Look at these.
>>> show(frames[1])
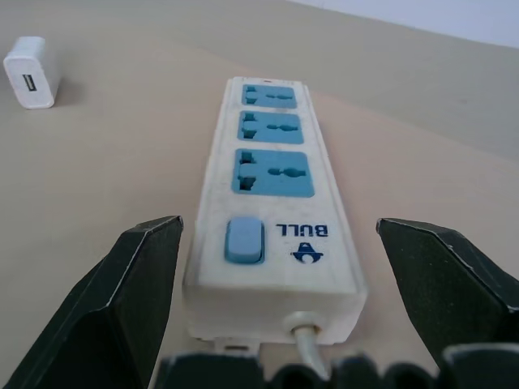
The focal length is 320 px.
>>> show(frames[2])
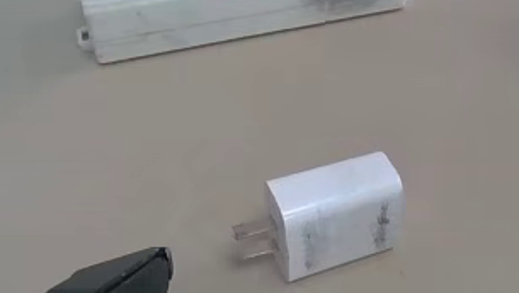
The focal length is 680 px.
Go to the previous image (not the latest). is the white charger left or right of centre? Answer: left
